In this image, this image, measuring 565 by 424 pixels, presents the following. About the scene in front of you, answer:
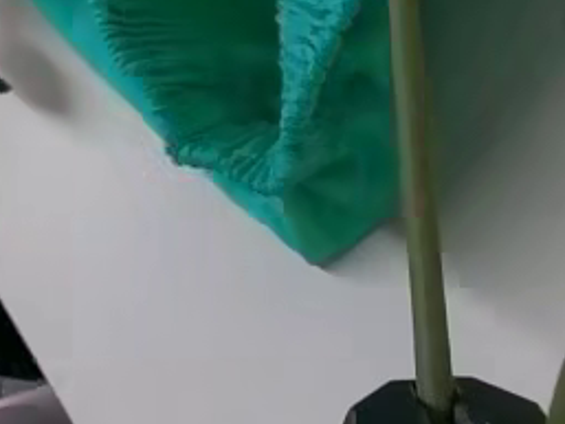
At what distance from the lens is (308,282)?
0.195 m

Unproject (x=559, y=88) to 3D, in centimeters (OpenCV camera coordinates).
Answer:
(5.5, -2.4, 17.5)

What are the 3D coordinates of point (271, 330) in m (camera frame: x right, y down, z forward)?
(-0.002, 0.027, 0.197)

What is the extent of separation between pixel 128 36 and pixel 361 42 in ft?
0.201

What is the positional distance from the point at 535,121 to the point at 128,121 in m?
0.127

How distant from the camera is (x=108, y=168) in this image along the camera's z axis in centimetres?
25.9

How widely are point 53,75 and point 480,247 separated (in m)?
0.168

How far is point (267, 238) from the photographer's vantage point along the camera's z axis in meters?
0.207

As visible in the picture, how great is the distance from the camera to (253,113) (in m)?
0.208

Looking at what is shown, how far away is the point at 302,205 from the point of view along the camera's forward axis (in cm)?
18.5

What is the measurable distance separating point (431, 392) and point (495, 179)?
0.097 meters

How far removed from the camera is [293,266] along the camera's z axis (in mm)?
200

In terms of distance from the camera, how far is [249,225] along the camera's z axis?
0.697 feet

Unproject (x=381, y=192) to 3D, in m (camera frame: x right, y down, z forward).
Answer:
(0.021, -0.004, 0.187)

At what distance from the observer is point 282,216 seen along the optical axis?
187mm

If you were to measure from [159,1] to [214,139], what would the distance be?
0.132 ft

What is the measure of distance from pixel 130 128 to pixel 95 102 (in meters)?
0.022

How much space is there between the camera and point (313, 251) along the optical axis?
19.1cm
